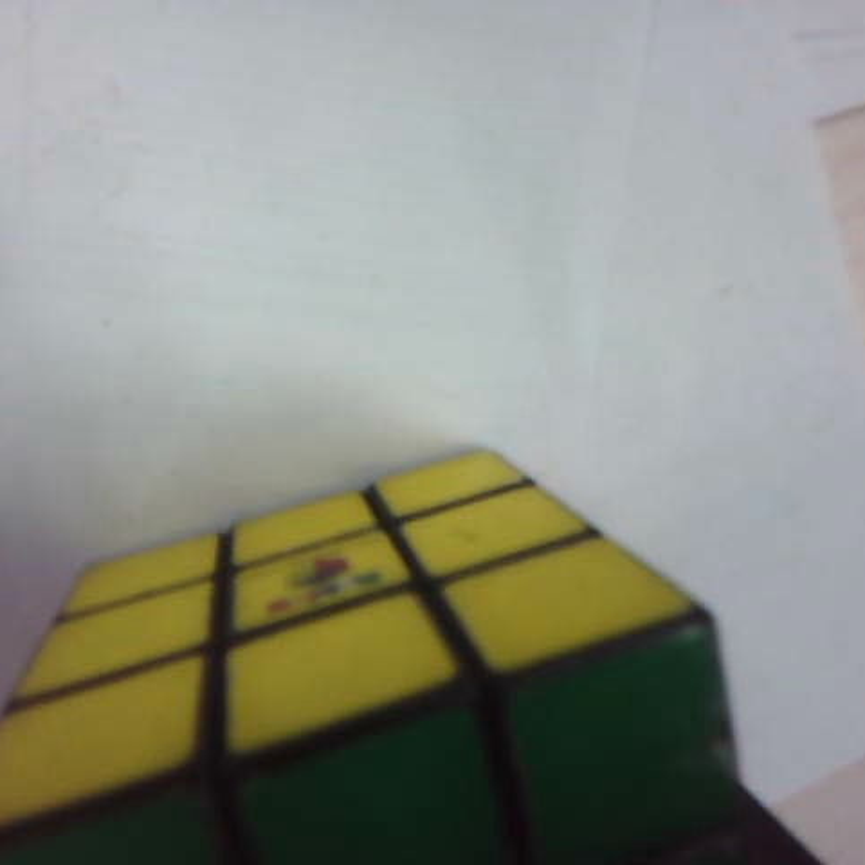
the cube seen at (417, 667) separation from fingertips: 0.036 m.
